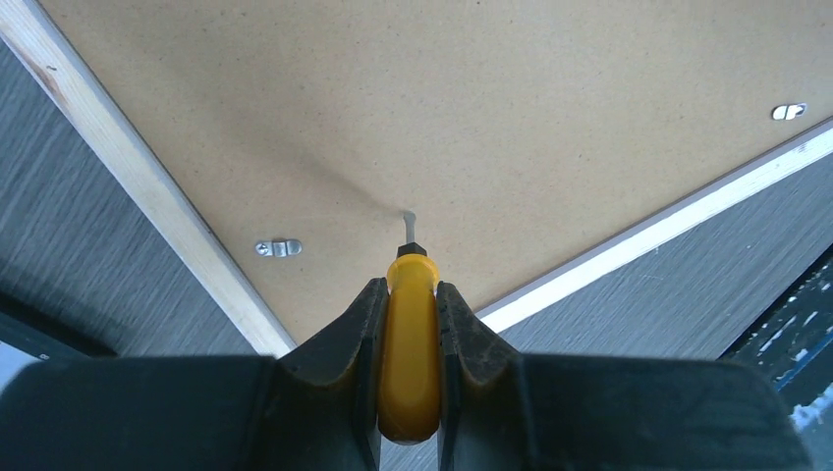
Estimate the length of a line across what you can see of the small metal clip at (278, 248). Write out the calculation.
True span ≈ 2.3 cm
Edges: (256, 250), (302, 247)
Apparent span = √((302 - 256)² + (250 - 247)²) = 46 px
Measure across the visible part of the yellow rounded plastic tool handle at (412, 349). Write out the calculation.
True span ≈ 1.1 cm
Edges: (383, 349), (437, 349)
Apparent span = 437 - 383 = 54 px
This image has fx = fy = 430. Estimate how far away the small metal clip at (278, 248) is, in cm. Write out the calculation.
Distance from the camera = focal length · true span / apparent span = 430 · 2.3 / 46 = 21.5 cm
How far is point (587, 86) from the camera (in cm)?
21.7
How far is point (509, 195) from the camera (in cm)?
23.0
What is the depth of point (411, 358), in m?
0.08
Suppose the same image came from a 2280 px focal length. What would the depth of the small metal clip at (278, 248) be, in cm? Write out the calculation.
Distance from the camera = focal length · true span / apparent span = 2280 · 2.3 / 46 = 114.0 cm
